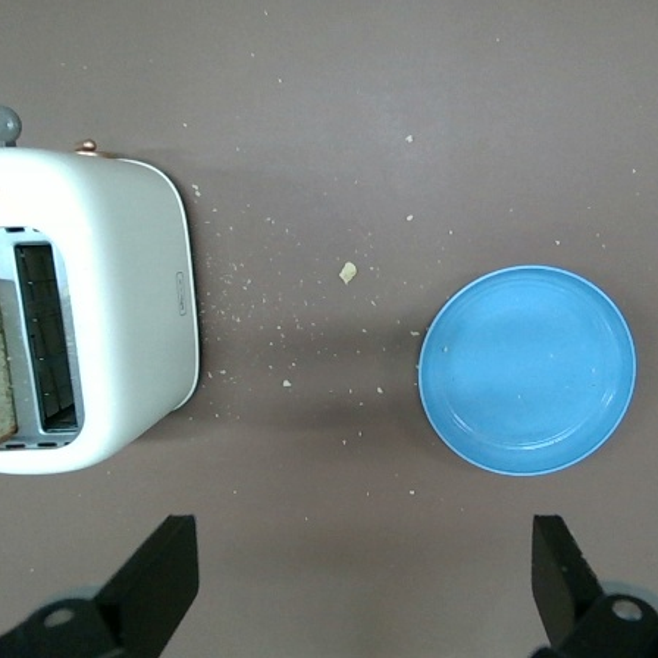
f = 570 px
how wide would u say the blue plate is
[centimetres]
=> 19.8
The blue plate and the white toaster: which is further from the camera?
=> blue plate
